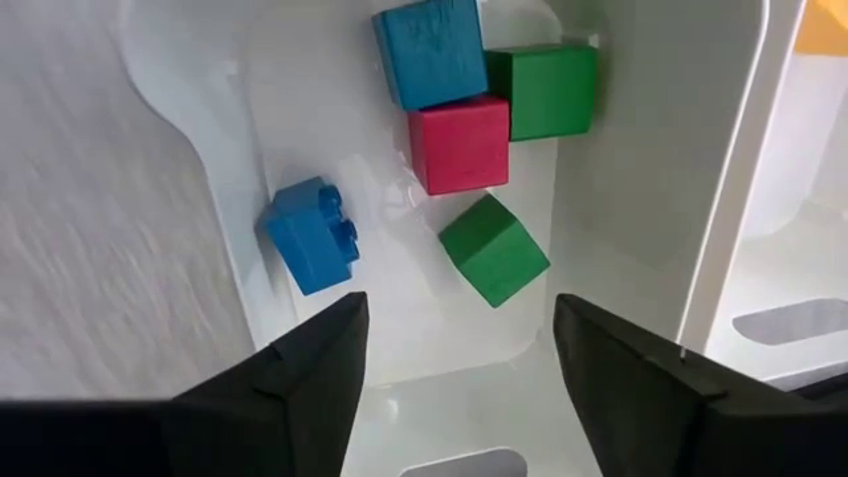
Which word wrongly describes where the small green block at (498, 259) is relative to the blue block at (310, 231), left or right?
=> left
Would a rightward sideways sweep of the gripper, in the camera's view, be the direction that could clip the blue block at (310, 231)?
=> no
